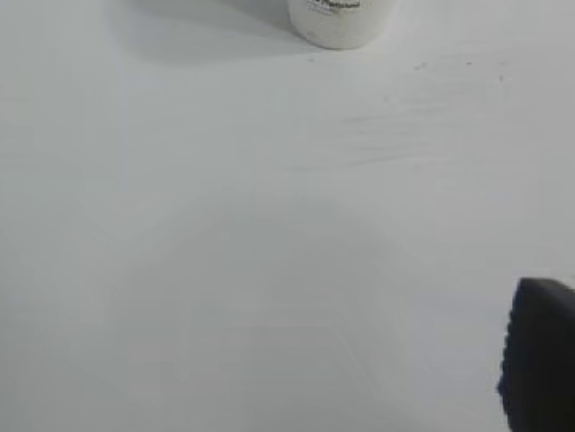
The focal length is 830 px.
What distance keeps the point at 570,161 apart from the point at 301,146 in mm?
138

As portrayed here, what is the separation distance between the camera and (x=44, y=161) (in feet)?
1.365

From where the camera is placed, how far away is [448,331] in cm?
38.2

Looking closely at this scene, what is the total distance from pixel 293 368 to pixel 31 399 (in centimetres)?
11.3

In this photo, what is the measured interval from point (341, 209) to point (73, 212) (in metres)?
0.132

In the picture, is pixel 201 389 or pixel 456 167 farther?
pixel 456 167

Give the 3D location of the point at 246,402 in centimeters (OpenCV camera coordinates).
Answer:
(-1.8, 7.9, 36.2)

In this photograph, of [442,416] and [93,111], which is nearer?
[442,416]

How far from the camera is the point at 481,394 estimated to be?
14.51 inches

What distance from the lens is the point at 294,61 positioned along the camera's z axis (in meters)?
0.456

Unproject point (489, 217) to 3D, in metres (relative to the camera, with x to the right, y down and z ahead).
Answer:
(0.098, 0.000, 0.413)

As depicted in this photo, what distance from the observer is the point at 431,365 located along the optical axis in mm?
374

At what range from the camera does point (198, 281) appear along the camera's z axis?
0.388 m

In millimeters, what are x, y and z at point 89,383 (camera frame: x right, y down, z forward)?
(-86, 72, 362)

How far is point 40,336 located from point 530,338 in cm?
29.8

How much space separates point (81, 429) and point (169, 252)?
8.8 cm

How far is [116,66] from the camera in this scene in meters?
0.448

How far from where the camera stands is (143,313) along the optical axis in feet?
1.243

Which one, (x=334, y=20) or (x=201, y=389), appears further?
(x=334, y=20)

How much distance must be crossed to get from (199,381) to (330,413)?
5.7cm

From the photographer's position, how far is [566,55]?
0.468m
